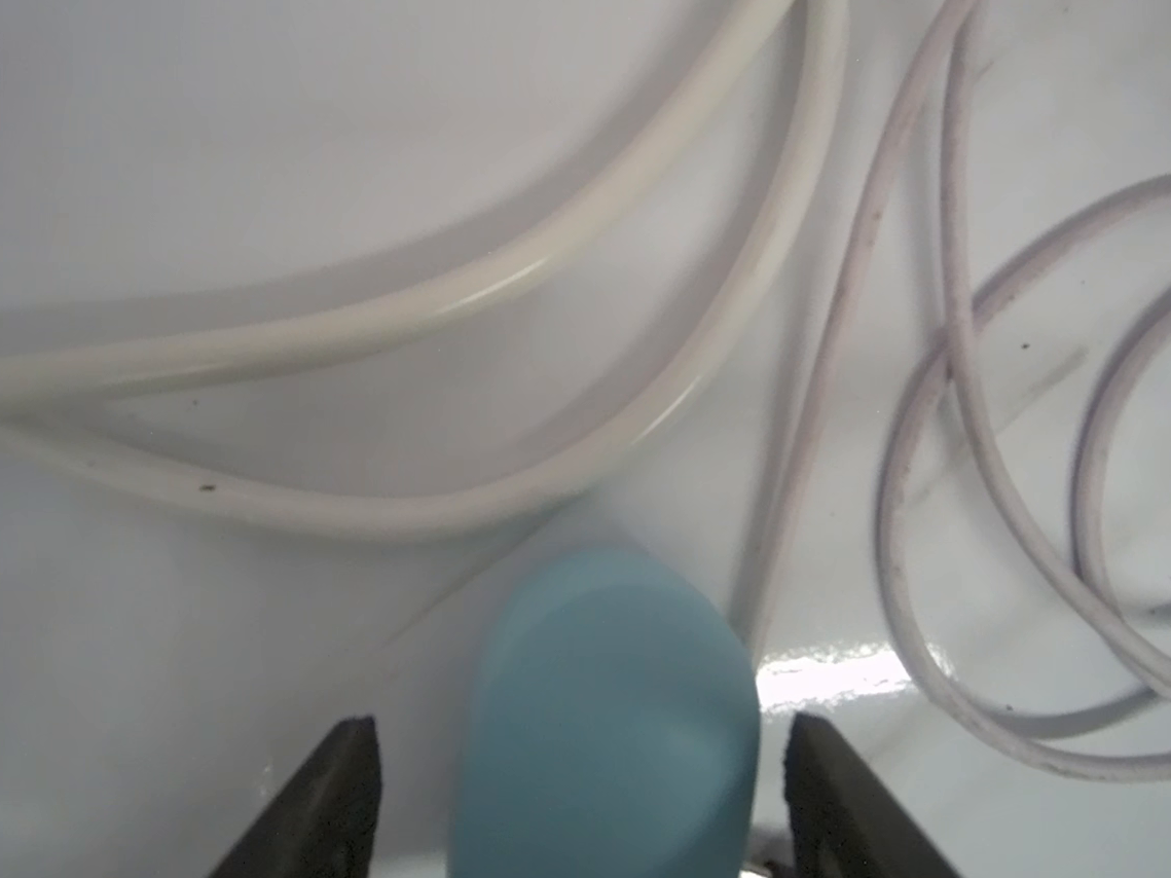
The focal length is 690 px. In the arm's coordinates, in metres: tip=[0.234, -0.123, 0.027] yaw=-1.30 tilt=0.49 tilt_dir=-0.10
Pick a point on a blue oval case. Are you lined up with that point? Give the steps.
Blue oval case: at (601, 783)
Going straight down, the gripper lands at: (587, 761)
Error right in the picture ≈ -0.002 m
Error up in the picture ≈ 0.006 m, after correcting for the viewing angle (in raw pixels, the point is below the landing spot)
Picture right, in the arm's axes = (cos(yaw), sin(yaw)) = (cos(-1.30), sin(-1.30)) = (0.267, -0.964)
Picture up, in the arm's axes = (-sin(yaw), cos(yaw)) = (0.964, 0.267)
Move = error right × picture right + error up × picture up = -0.002 × (0.267, -0.964) + 0.006 × (0.964, 0.267) = (0.005, 0.004) m
New position = tip + move = (0.234, -0.123) + (0.005, 0.004) = (0.239, -0.119) m
Distance to move = √(0.005² + 0.004²) = 0.006 m
Lined up (within 0.02 m)? 0.006 < 0.02, so yes
